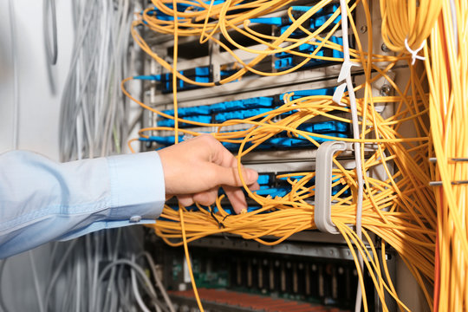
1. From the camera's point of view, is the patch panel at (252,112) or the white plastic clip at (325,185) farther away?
The patch panel is the more distant one.
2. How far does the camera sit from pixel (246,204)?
Approximately 105.9 cm.
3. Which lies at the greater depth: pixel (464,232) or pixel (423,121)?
Pixel (423,121) is the more distant one.
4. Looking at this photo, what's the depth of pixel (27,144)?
122.2 cm from the camera.
